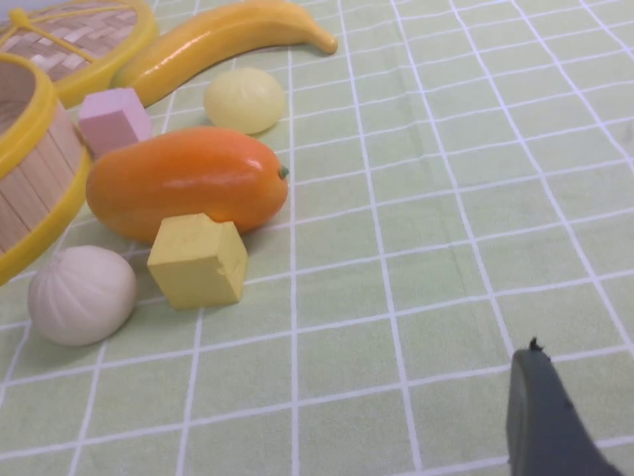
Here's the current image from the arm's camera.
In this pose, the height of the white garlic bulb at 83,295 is 41 mm.
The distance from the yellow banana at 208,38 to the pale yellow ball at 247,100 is 115 mm.
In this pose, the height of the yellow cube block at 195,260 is 34 mm.
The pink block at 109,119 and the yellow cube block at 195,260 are 172 mm apart.
